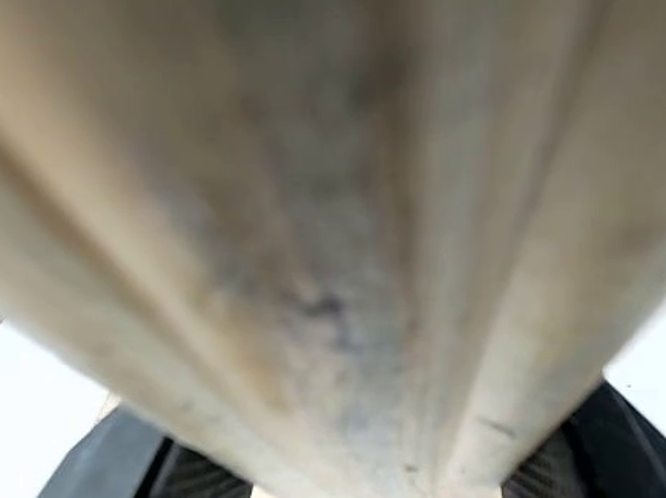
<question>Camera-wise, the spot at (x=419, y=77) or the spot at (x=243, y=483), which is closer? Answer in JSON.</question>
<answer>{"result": "spot at (x=419, y=77)"}</answer>
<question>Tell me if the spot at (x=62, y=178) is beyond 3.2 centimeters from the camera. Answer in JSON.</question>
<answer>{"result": true}</answer>
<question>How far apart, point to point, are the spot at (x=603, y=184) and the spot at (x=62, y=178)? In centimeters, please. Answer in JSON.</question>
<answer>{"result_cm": 4.5}</answer>
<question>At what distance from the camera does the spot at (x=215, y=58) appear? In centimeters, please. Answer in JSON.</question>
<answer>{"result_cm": 3.6}</answer>
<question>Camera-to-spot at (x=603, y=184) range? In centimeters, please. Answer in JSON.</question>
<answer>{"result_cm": 3.6}</answer>
